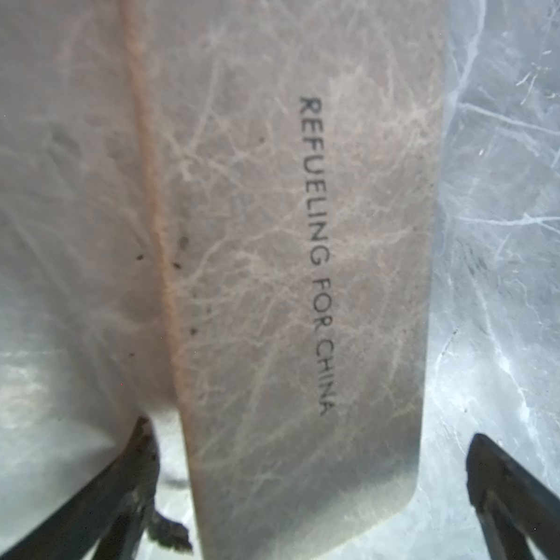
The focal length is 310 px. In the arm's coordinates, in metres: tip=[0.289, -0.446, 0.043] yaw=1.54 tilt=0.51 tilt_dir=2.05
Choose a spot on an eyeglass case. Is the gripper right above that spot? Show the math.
Eyeglass case: at (294, 290)
Where the gripper would land: (316, 452)
Error right in the image ≈ -0.011 m
Error up in the image ≈ 0.052 m
Image right, in the arm's axes = (cos(yaw), sin(yaw)) = (cos(1.54), sin(1.54)) = (0.031, 1.000)
Image up, in the arm's axes = (-sin(yaw), cos(yaw)) = (-1.000, 0.031)
Move = error right * image right + error up * image up = -0.011 * (0.031, 1.000) + 0.052 * (-1.000, 0.031) = (-0.052, -0.009) m
Target = tip + move = (0.289, -0.446) + (-0.052, -0.009) = (0.237, -0.455) m
Length of the move = sqrt((-0.052)^2 + (-0.009)^2) = 0.053 m
Lined up (within 0.02 m)? 0.053 >= 0.02, so no
